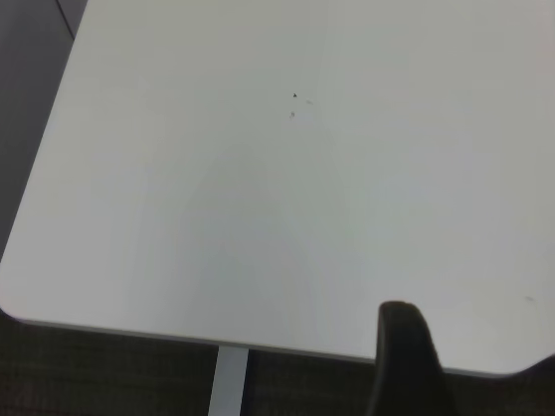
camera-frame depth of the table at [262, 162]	54 centimetres
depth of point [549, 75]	58 centimetres
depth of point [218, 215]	52 centimetres
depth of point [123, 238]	51 centimetres
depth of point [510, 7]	62 centimetres
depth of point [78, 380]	142 centimetres
